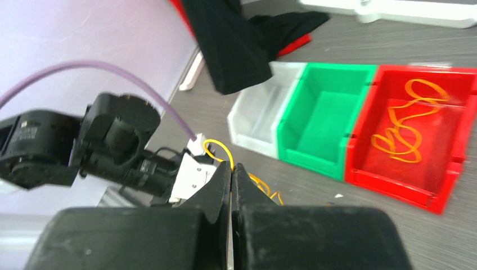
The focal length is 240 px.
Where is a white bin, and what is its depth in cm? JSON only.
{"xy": [253, 117], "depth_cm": 54.8}
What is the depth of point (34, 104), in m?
0.61
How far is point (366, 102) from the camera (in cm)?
34.9
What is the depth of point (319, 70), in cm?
42.8
